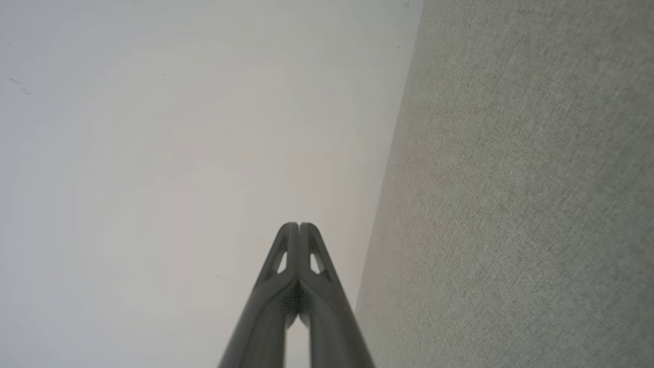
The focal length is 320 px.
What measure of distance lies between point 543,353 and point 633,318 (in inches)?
2.23

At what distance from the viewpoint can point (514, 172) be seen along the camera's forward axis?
0.621 ft

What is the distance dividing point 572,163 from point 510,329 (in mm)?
104

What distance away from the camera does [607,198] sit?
13.8 cm

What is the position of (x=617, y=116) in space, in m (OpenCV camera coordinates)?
(0.114, -0.027, 0.132)

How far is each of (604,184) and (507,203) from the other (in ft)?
0.20

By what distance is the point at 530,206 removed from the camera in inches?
7.04

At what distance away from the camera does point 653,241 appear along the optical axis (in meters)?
0.12

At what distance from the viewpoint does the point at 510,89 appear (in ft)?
0.63

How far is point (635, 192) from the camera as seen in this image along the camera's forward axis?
0.13m

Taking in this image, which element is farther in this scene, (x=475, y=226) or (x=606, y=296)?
(x=475, y=226)

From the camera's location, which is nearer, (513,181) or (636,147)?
(636,147)

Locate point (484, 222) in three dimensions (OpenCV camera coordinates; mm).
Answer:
(102, 25, 219)

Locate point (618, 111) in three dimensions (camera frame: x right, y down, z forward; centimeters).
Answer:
(11.5, -2.9, 13.2)

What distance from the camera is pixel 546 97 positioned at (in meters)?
0.17

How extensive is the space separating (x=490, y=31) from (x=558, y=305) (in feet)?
0.53

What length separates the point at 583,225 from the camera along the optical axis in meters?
0.15

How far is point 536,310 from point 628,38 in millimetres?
133

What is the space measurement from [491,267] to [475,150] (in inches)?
3.03

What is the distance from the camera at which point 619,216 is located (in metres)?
0.13

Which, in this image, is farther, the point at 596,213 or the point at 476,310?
the point at 476,310
